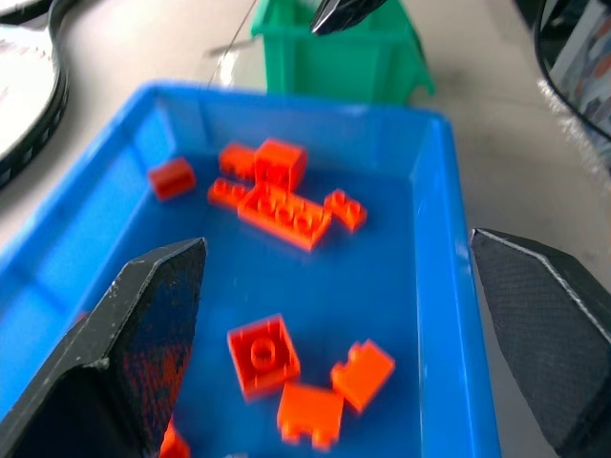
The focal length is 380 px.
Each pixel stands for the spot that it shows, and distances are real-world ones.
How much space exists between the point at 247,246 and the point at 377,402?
12.4cm

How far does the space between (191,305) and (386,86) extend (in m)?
0.31

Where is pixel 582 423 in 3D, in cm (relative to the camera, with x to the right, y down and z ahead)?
(4.6, 3.2, 6.2)

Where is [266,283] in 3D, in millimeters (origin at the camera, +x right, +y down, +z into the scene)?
(-24, 34, 236)

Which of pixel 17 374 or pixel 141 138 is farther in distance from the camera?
pixel 141 138

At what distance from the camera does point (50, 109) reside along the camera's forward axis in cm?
33.1

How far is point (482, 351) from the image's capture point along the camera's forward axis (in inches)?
6.18

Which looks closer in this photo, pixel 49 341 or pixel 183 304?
pixel 183 304

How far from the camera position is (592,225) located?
0.915 feet

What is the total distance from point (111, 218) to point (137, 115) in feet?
0.25

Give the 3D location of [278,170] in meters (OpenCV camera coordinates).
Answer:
(-0.020, -0.043, 0.271)

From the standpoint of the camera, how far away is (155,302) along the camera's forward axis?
0.07m

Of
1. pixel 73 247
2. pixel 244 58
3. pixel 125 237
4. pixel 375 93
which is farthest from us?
pixel 244 58

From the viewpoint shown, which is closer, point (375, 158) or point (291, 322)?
point (291, 322)

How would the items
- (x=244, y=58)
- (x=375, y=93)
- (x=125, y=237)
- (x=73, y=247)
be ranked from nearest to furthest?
(x=73, y=247) < (x=125, y=237) < (x=375, y=93) < (x=244, y=58)

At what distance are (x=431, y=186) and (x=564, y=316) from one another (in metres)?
0.19

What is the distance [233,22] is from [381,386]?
45.9 cm

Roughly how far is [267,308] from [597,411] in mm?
180

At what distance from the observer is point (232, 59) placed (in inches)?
16.30

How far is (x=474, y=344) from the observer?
15.8 centimetres

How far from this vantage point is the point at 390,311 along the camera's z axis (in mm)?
225

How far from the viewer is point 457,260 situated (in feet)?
0.61

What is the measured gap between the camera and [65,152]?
1.031ft
